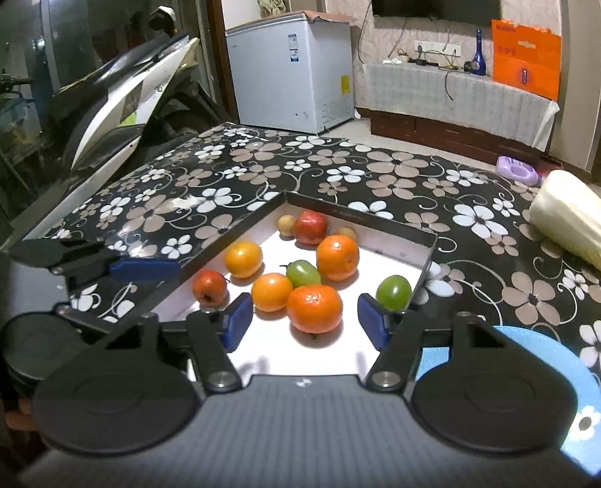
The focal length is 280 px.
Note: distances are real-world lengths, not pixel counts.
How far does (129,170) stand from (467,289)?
1173mm

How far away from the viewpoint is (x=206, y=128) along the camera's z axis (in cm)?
134.5

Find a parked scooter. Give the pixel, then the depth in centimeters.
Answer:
(123, 98), 80.4 centimeters

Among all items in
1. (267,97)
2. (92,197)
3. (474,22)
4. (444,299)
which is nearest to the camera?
(444,299)

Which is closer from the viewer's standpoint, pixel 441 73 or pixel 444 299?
pixel 444 299

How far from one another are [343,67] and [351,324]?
2035mm

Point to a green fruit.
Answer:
(393,292)

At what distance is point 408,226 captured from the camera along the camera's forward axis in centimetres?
23.4

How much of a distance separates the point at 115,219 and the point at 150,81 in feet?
2.656

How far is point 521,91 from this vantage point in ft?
3.244

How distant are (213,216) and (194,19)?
236.7cm

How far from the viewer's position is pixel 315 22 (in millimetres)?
1368

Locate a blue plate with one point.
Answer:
(526,345)

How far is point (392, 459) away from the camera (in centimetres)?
3.4

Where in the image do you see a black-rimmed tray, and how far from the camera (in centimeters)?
(357,216), 26.4 centimeters

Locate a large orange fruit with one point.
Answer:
[315,308]

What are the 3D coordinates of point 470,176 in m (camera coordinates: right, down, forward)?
(0.260, -0.085, 0.380)

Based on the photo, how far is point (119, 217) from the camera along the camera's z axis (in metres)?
0.389

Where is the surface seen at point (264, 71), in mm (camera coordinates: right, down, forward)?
(-292, -1139, 1748)

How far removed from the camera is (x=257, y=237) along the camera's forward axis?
0.290m

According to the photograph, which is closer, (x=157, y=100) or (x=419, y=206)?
(x=419, y=206)

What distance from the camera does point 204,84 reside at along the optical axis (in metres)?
2.015

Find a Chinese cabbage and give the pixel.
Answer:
[571,222]
